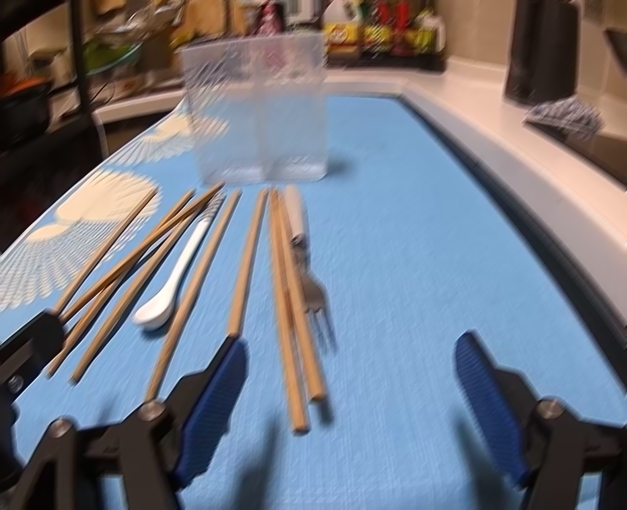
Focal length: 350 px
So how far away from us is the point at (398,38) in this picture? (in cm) ~100.1 centimetres.
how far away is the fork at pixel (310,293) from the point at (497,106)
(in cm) ~49.5 centimetres.
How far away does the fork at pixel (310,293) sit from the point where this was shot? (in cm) ~21.2 centimetres.
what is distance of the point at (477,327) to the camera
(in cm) ~17.9 centimetres.
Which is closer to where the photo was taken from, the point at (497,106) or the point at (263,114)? The point at (263,114).
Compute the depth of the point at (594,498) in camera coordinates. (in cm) ~8.3 centimetres.
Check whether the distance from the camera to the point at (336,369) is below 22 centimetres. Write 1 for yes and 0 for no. 1
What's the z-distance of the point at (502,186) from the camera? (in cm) ~30.1 centimetres.
